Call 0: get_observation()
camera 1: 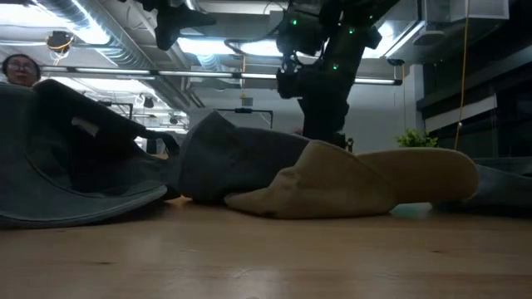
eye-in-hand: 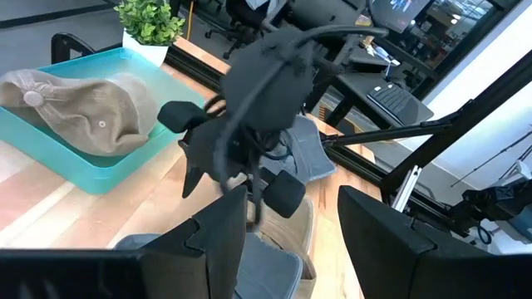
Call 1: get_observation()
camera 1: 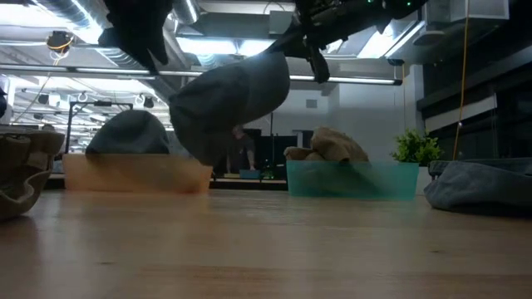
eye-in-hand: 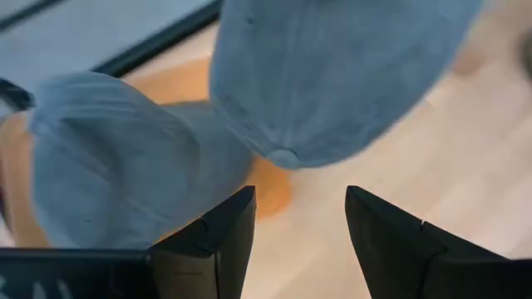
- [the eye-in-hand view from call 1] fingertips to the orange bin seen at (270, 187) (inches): 9
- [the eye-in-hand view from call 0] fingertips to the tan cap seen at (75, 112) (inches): 13
